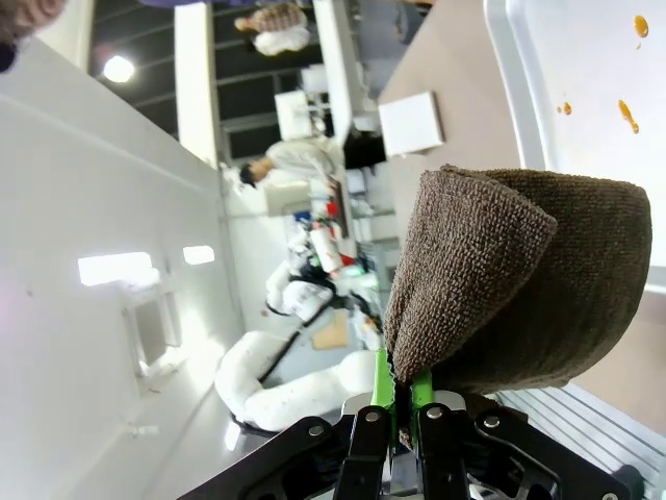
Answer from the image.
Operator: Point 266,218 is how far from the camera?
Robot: 5.69m
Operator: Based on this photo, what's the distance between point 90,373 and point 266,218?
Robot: 4.01m
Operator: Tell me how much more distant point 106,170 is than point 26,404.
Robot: 1.24m
